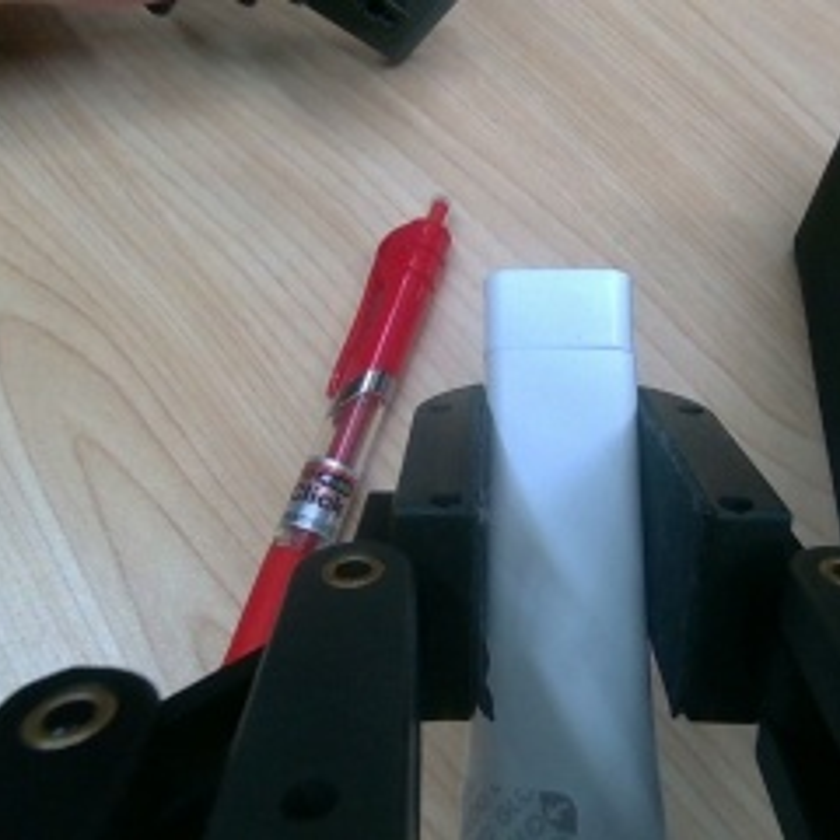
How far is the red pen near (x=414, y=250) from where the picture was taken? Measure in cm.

The depth is 18.1 cm.

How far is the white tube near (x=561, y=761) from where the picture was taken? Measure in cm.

The depth is 8.6 cm.

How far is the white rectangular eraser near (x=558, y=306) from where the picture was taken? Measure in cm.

The depth is 11.1 cm.

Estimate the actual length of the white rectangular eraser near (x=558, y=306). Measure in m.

I'd guess 0.020 m.

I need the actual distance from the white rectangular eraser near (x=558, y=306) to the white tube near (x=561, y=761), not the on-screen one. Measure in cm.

Estimated: 6.1 cm.

